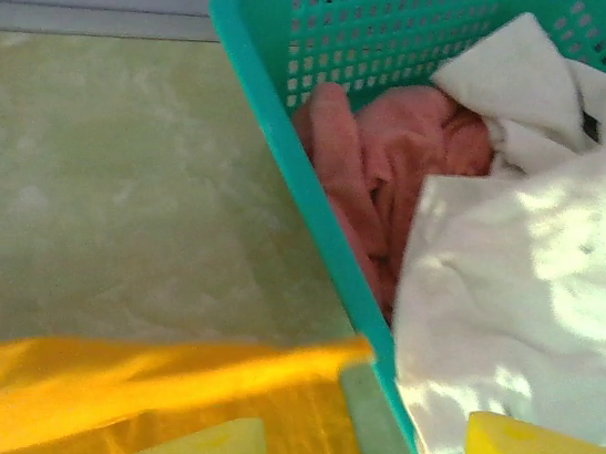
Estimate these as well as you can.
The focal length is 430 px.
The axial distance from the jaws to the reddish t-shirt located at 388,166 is 17.0 cm.
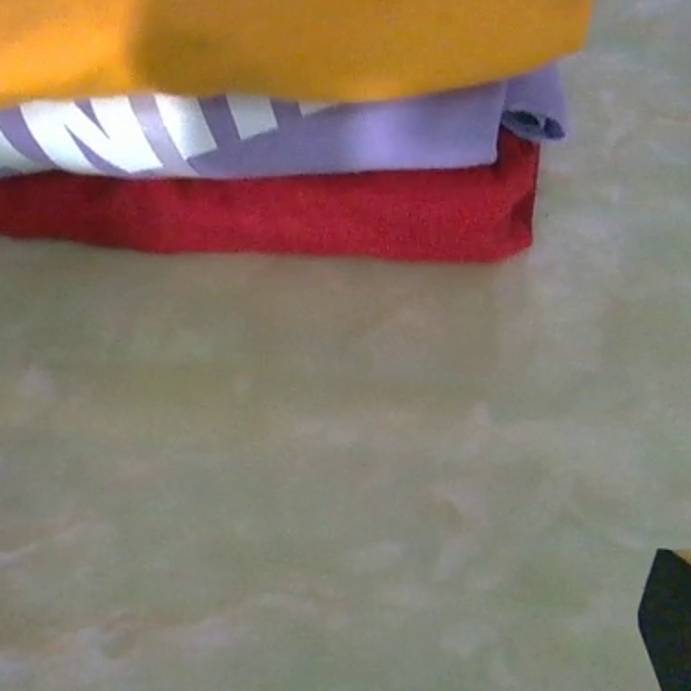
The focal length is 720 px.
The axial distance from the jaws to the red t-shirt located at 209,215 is 12.4 cm.
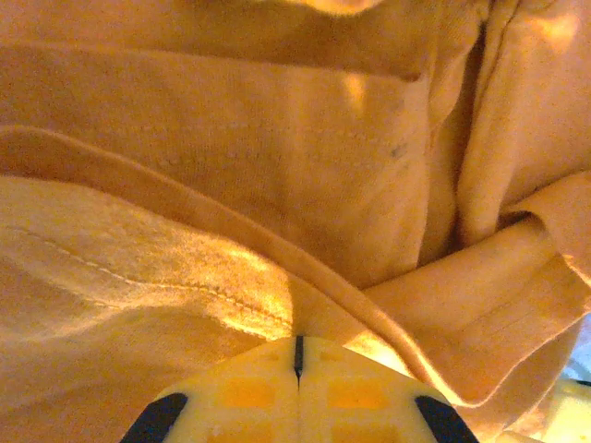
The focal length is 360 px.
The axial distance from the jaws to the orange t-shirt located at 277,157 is 1.5 cm.
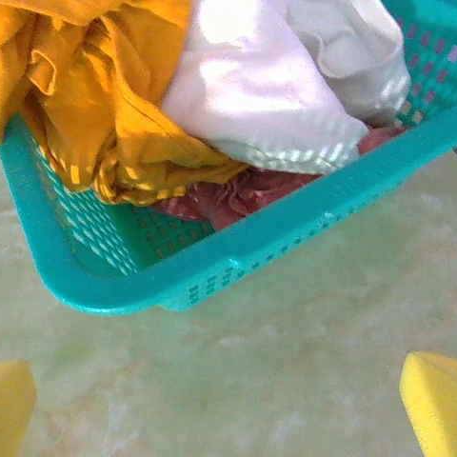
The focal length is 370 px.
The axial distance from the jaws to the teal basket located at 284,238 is 5.2 cm.
